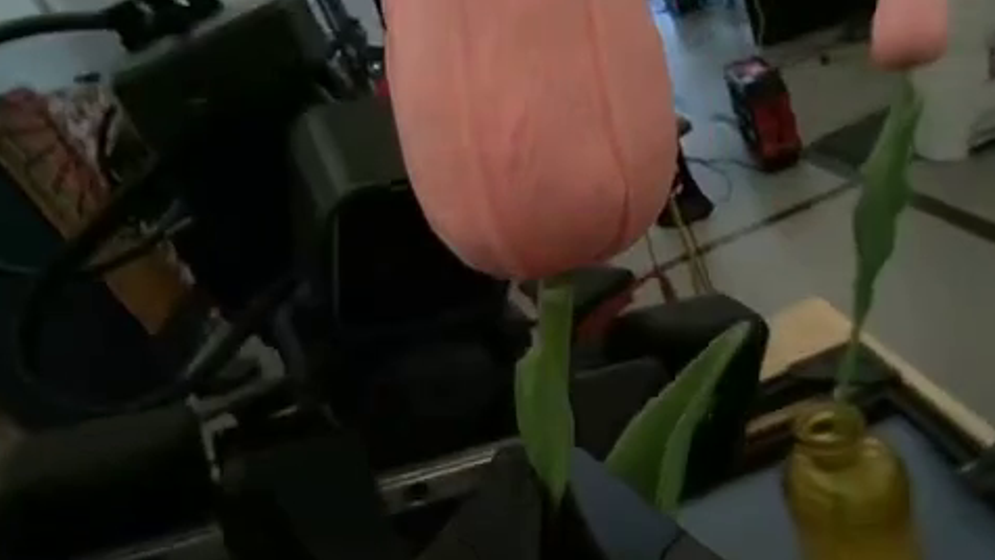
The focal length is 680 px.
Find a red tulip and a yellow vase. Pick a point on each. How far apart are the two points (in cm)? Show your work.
Red tulip: pixel (527, 80), depth ≈ 8.1 cm
Yellow vase: pixel (847, 483), depth ≈ 35.3 cm
Offset across the image ≈ 21.1 cm
Depth offset = 35.3 − 8.1 = 27.2 cm
Distance = √(offset across the image² + depth offset²) = √(21.1² + 27.2²) = 34.4 cm
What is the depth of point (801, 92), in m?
3.391
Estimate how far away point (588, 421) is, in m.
0.157
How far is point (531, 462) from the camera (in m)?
0.097
